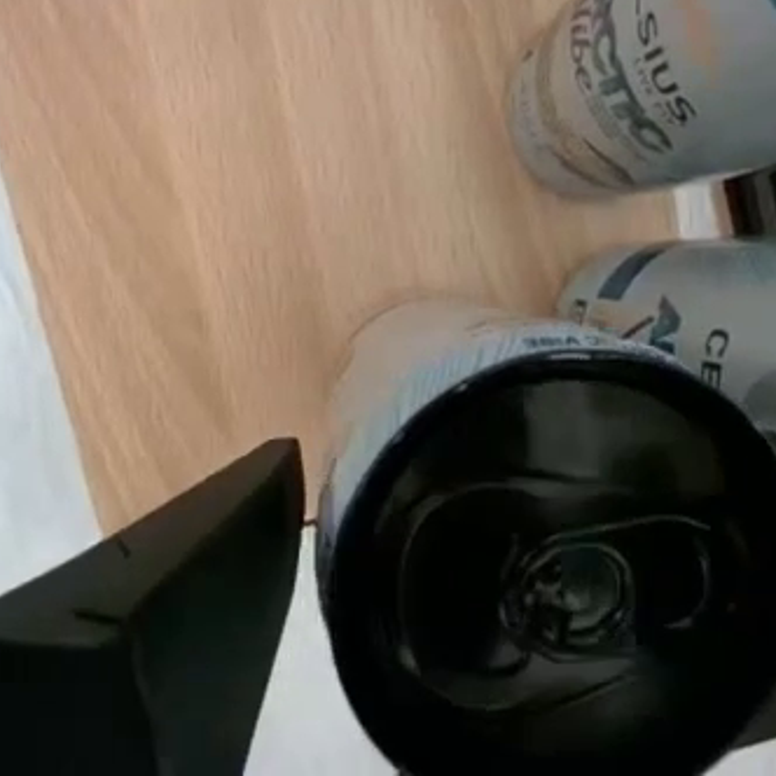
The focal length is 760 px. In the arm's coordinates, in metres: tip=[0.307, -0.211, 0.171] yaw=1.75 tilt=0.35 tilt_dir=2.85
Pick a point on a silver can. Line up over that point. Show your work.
Silver can: pixel (555, 555)
Where the gripper would land: (520, 482)
Error right in the picture ≈ -0.002 m
Error up in the picture ≈ -0.003 m
Picture right, in the arm's axes = (cos(yaw), sin(yaw)) = (cos(1.75), sin(1.75)) = (-0.178, 0.984)
Picture up, in the arm's axes = (-sin(yaw), cos(yaw)) = (-0.984, -0.178)
Move = error right × picture right + error up × picture up = -0.002 × (-0.178, 0.984) + (-0.003) × (-0.984, -0.178) = (0.003, -0.001) m
Target = tip + move = (0.307, -0.211) + (0.003, -0.001) = (0.310, -0.212) m
Distance to move = √(0.003² + (-0.001)²) = 0.003 m
Lined up to begin with (within 0.02 m)? 0.003 < 0.02, so yes
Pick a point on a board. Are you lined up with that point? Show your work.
Board: pixel (239, 192)
Where the gripper would land: (520, 482)
Error right in the picture ≈ -0.052 m
Error up in the picture ≈ 0.060 m
Picture right, in the arm's axes = (cos(yaw), sin(yaw)) = (cos(1.75), sin(1.75)) = (-0.178, 0.984)
Picture up, in the arm's axes = (-sin(yaw), cos(yaw)) = (-0.984, -0.178)
Move = error right × picture right + error up × picture up = -0.052 × (-0.178, 0.984) + 0.060 × (-0.984, -0.178) = (-0.050, -0.062) m
Target = tip + move = (0.307, -0.211) + (-0.050, -0.062) = (0.257, -0.273) m
Distance to move = √((-0.050)² + (-0.062)²) = 0.080 m
Lined up (within 0.02 m)? 0.080 ≥ 0.02, so no
